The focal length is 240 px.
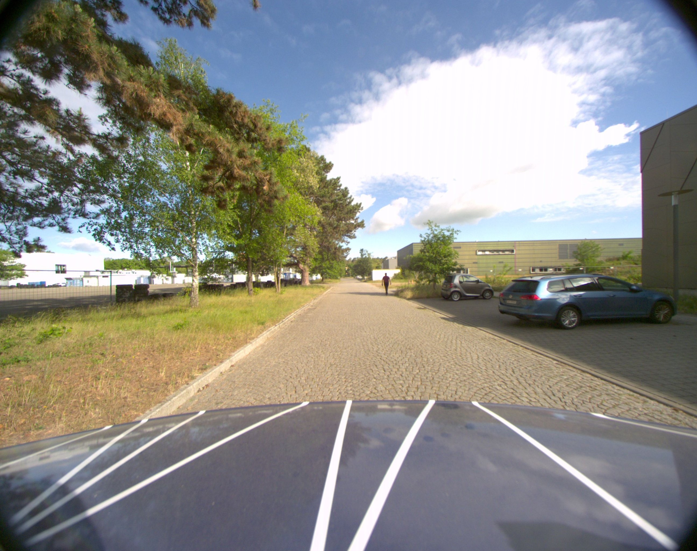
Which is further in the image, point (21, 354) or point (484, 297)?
point (484, 297)

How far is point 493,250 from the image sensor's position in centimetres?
7081

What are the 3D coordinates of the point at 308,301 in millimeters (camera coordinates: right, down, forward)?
(-2592, 1430, 15169)

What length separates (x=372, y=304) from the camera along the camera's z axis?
1384 cm

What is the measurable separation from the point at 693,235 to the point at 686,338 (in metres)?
13.8

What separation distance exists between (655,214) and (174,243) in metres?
27.3

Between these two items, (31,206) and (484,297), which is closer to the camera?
(31,206)

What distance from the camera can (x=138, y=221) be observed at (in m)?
9.62

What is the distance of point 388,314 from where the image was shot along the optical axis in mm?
10243

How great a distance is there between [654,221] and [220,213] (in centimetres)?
2360

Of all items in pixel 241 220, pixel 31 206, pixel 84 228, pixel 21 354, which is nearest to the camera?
pixel 21 354

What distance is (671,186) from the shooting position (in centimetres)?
1412

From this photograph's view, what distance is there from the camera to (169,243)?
10.2 metres

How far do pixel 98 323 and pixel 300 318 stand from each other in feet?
20.4

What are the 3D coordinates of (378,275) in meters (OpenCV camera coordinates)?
(6.51, -0.52, 55.27)

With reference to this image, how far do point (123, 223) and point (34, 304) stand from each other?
17.2 metres

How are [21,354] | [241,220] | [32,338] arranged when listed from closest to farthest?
1. [21,354]
2. [32,338]
3. [241,220]

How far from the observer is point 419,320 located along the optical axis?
911cm

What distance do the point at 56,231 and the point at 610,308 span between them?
16125mm

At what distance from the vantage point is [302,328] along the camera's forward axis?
818 centimetres

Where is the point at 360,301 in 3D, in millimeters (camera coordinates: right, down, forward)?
(682, 1456, 15361)

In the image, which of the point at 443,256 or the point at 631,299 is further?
the point at 443,256

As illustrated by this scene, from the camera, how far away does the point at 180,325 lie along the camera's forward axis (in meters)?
6.74
